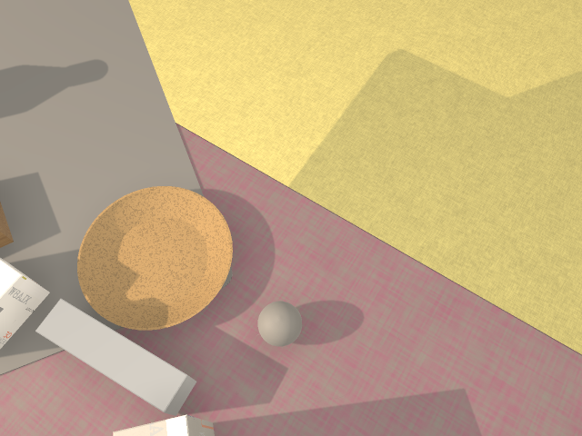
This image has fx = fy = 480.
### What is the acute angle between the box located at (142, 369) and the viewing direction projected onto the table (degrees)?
61°

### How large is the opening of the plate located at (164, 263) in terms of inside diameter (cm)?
14 centimeters

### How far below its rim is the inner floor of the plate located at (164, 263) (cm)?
2 centimeters

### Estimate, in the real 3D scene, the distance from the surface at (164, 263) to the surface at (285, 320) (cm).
14 centimeters

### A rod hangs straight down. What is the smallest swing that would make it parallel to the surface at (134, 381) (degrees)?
90°

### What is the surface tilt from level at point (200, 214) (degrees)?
34°

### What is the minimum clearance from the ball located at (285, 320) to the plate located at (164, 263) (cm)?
4 centimeters

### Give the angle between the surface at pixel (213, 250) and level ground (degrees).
32°

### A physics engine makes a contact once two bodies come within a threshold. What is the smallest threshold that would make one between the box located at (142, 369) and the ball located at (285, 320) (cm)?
7 centimeters

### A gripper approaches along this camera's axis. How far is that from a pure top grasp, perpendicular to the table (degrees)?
26°

